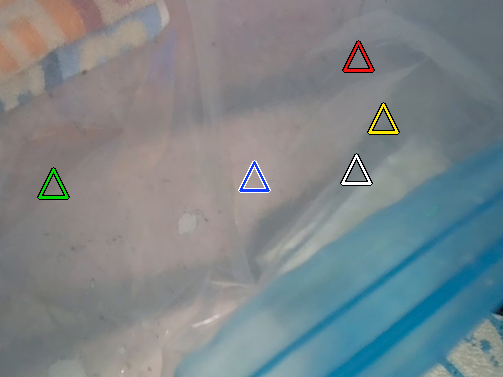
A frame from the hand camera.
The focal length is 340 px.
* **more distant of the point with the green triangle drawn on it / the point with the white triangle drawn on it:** The point with the white triangle drawn on it.
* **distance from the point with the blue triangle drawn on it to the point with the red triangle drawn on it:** 11.0cm.
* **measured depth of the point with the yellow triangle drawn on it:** 25.7cm.
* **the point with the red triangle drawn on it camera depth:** 26.1cm.
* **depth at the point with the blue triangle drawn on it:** 20.8cm.
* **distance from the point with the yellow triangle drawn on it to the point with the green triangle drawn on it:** 21.0cm.
